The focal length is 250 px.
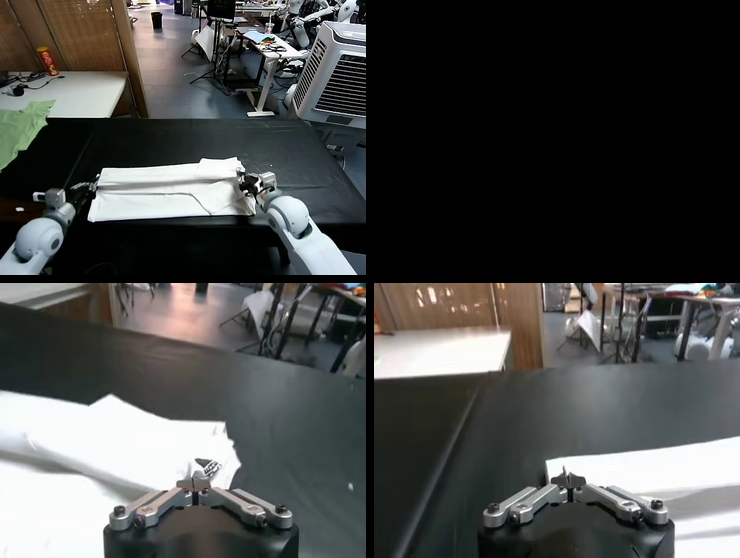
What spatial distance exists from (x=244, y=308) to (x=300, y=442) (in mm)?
3795

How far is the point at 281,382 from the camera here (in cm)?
46.1

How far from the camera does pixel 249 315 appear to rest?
3386mm

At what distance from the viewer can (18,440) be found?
0.264 metres

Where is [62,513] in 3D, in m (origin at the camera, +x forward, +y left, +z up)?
(0.240, 0.120, -0.092)

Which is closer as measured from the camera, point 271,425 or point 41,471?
point 41,471

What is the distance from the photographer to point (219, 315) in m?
3.676

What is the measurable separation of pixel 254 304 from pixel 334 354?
3.575 feet

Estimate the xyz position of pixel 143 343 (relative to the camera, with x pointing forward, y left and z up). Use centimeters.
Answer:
(53.6, 8.6, 16.6)

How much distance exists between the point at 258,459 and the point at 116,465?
0.171 meters

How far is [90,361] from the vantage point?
0.455m

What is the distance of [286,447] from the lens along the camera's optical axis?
1.066ft

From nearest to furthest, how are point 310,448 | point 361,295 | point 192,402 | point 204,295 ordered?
point 310,448 → point 192,402 → point 361,295 → point 204,295

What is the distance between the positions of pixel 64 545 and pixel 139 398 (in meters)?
0.220

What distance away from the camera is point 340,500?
0.875ft

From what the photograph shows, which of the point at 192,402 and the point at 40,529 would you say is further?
the point at 192,402

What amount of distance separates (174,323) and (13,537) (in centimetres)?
324.4

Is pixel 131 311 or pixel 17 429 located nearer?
pixel 17 429

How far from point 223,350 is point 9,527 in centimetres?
48.3

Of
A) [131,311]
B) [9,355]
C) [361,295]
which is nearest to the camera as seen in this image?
[9,355]

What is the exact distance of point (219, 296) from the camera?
4.682 m

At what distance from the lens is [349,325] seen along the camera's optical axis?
326.2 centimetres

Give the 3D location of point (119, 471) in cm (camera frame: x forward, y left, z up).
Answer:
(25.8, 6.7, -5.4)
